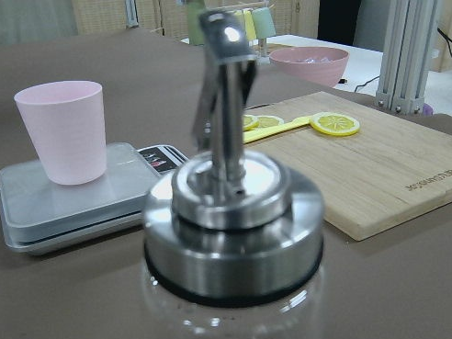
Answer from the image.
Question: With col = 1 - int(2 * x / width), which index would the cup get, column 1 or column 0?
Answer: Column 1.

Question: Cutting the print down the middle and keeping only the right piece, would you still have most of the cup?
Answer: No.

